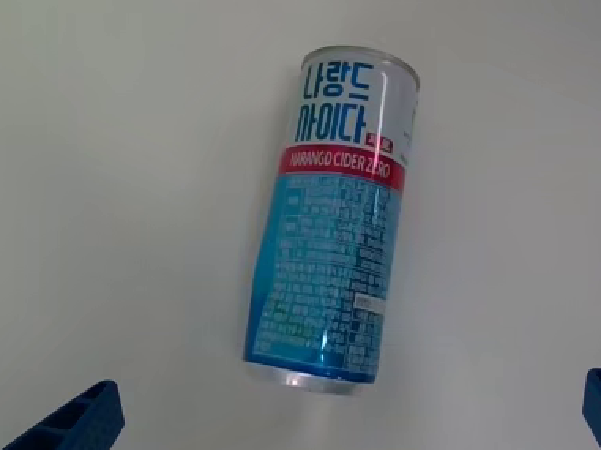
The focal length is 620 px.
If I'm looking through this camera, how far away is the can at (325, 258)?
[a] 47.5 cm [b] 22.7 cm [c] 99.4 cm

[b] 22.7 cm

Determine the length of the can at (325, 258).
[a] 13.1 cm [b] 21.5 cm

[a] 13.1 cm

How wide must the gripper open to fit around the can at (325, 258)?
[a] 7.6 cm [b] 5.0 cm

[b] 5.0 cm

